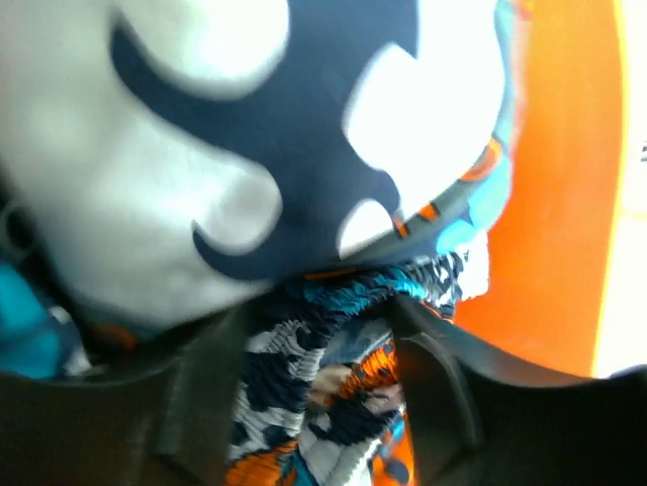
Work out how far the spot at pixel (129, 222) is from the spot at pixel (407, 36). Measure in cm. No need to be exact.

7

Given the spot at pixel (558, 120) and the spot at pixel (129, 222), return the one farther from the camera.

spot at pixel (558, 120)

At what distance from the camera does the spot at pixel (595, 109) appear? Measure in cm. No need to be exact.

13

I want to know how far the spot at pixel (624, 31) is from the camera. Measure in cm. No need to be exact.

12

